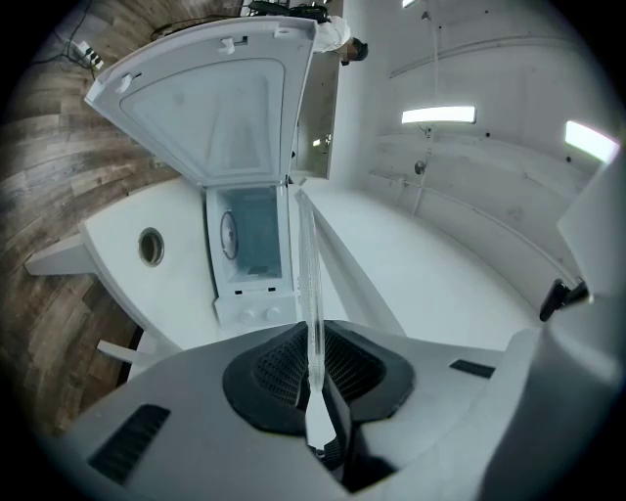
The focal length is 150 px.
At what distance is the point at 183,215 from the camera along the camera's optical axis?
27.3cm

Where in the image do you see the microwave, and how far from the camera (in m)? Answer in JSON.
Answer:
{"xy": [248, 249], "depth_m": 0.615}

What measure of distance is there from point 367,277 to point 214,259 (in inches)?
30.91

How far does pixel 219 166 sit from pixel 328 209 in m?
1.635

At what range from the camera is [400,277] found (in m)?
0.861

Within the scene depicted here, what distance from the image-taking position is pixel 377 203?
242.7 cm

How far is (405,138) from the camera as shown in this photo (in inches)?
82.95

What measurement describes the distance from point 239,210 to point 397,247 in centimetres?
121.8

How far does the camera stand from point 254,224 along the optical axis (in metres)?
0.617

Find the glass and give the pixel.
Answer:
(311, 285)

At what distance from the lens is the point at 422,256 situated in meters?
1.085

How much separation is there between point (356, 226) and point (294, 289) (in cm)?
118.0

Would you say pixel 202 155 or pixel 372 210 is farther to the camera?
pixel 372 210

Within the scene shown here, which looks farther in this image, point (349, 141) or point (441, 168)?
point (349, 141)

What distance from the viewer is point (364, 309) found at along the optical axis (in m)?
0.818

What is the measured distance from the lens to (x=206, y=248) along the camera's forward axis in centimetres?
39.6

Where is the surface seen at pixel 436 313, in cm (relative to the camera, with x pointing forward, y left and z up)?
(62.5, -66.2, -35.0)

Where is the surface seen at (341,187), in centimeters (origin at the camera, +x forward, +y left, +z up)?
(329.1, -65.1, 145.0)
